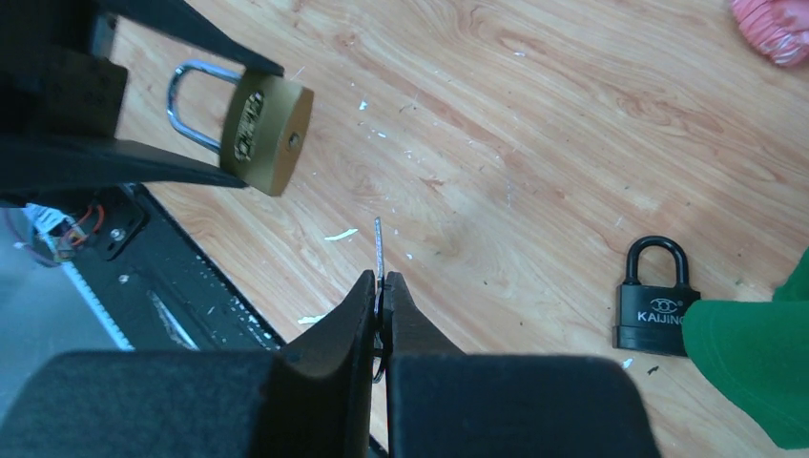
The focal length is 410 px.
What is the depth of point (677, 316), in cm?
28.6
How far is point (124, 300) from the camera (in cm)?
44.5
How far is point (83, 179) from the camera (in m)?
0.173
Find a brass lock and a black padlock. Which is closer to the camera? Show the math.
Brass lock: pixel (265, 128), depth ≈ 20.2 cm
Black padlock: pixel (653, 305), depth ≈ 29.2 cm
Comparison: 20.2 < 29.2
Answer: brass lock
